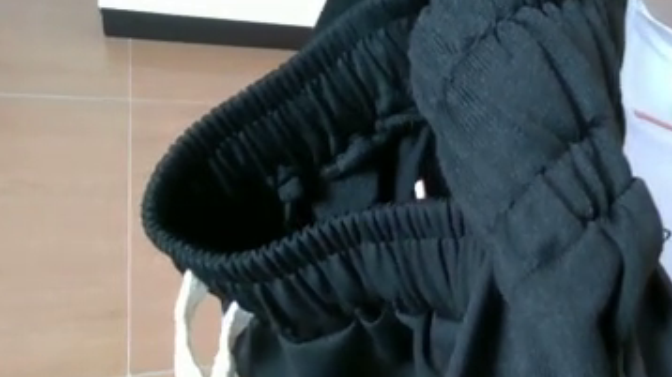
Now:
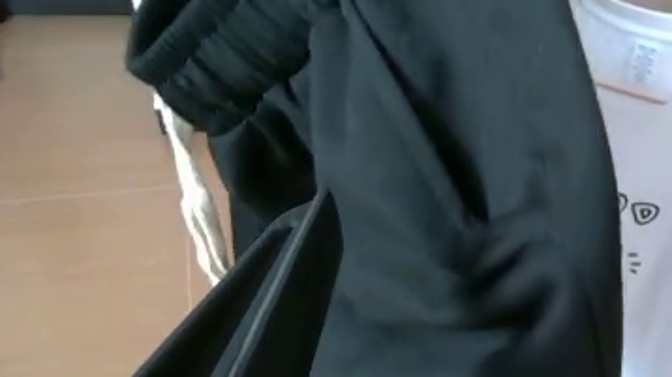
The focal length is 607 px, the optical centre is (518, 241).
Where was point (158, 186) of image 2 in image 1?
[97, 96]
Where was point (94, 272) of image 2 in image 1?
[19, 188]
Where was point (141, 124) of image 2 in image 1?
[79, 20]
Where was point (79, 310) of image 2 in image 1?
[0, 229]
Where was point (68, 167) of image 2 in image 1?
out of view
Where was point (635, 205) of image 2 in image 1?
hidden
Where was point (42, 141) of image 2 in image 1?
out of view
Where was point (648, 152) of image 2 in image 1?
out of view
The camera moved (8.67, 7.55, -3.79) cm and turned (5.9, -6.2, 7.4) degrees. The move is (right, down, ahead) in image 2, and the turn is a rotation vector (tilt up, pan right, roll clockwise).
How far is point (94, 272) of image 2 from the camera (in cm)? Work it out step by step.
Match in image 1: (19, 188)
Lens distortion: too large to triangulate
Depth ≈ 142.7 cm
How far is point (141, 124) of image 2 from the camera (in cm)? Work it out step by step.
Match in image 1: (79, 20)
Lens distortion: too large to triangulate
Depth ≈ 183.5 cm
